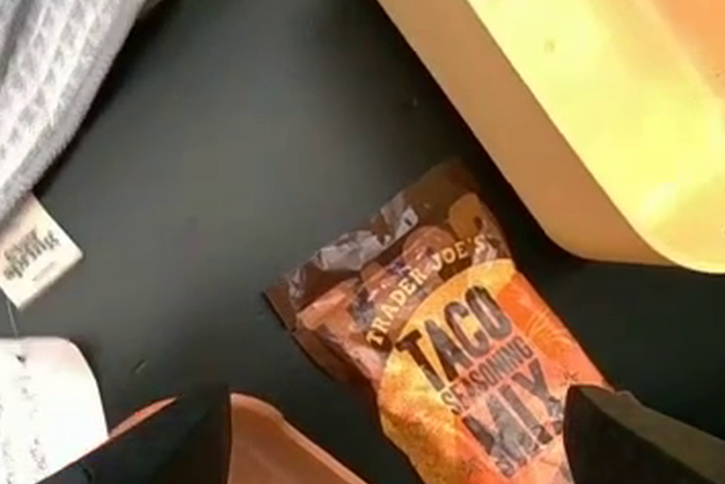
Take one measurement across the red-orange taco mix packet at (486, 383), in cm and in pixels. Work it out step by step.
True size ≈ 6.5 cm
Endpoints: (396, 447), (565, 328)
Size in pixels = sqrt((565 - 396)^2 + (447 - 328)^2) = 207 px
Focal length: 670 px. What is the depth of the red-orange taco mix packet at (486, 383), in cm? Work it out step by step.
Distance = focal length * true size / size in pixels = 670 * 6.5 / 207 = 21.0 cm
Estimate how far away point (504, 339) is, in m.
0.206
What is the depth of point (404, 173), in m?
0.216
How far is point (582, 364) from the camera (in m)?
0.206
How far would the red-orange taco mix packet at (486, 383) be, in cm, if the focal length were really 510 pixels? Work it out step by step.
Distance = focal length * true size / size in pixels = 510 * 6.5 / 207 = 16.0 cm
